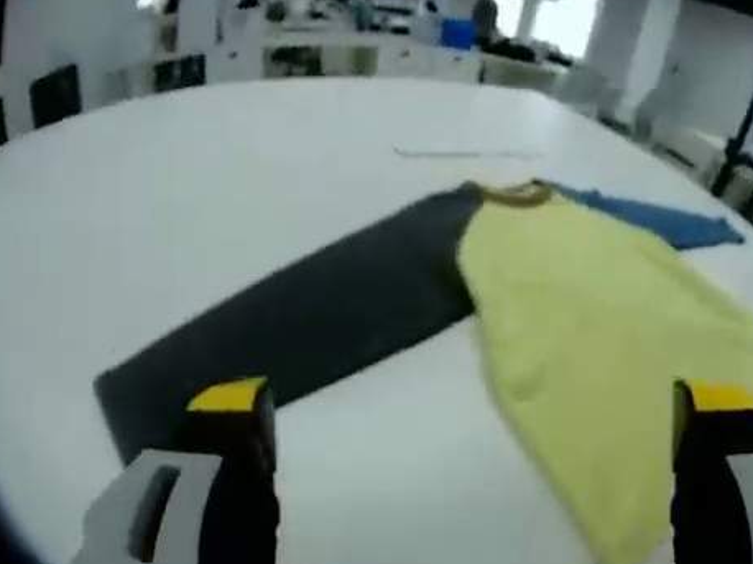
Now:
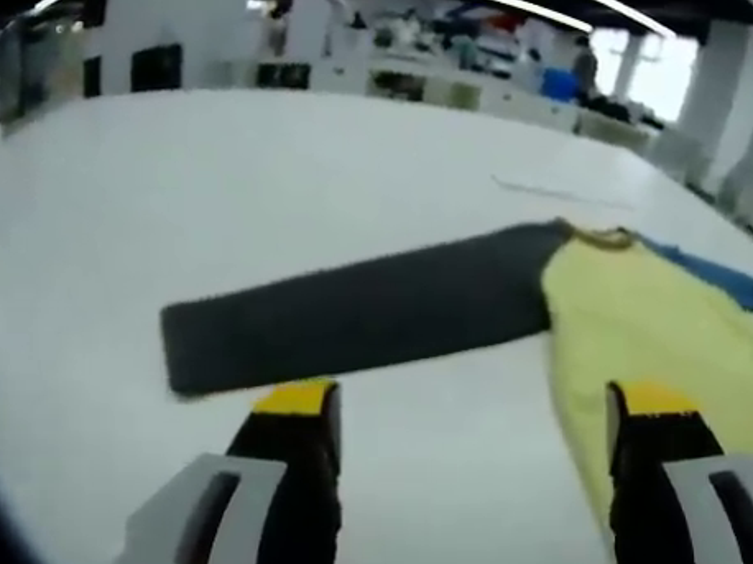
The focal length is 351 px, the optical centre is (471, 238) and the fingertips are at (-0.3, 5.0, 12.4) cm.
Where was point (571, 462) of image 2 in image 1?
[519, 450]
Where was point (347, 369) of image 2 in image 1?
[284, 396]
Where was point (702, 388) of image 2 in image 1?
[646, 342]
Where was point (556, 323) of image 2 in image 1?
[479, 298]
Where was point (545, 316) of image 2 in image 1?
[467, 295]
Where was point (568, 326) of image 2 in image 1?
[491, 299]
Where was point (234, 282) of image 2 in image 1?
[156, 327]
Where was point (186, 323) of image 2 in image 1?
[122, 383]
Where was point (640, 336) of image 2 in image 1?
[570, 297]
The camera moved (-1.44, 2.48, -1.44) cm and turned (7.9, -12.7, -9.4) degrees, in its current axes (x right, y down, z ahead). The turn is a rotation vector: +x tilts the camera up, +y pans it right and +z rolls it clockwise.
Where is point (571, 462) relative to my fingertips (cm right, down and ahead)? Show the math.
Match in image 1: (519, 450)
Lens distortion: too large to triangulate
Estimated depth ~ 18.2 cm
Right of the camera ~ 6.3 cm
Down from the camera ~ 14.2 cm
Offset = (right, down, depth) - fingertips = (6.3, 14.2, 18.2) - (-0.3, 5.0, 12.4) = (6.6, 9.2, 5.8) cm
Between the fingers? no
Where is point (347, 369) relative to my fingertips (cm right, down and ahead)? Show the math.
Match in image 1: (284, 396)
Lens distortion: too large to triangulate
Estimated depth ~ 20.8 cm
Right of the camera ~ -8.1 cm
Down from the camera ~ 8.6 cm
Offset = (right, down, depth) - fingertips = (-8.1, 8.6, 20.8) - (-0.3, 5.0, 12.4) = (-7.8, 3.6, 8.4) cm
Between the fingers? no
